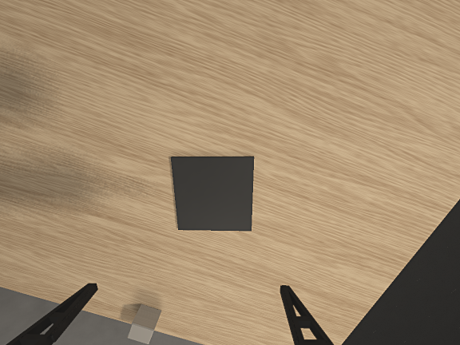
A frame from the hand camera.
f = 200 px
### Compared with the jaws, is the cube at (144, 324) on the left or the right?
Left.

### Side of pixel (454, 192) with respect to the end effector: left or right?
Right.

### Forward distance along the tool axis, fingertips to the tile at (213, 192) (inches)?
5.6 in.

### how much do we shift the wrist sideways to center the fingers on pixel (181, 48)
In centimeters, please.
2.7 cm left.

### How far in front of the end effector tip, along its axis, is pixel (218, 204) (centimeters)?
14.2 cm.

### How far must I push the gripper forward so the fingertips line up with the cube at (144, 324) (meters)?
0.122 m.

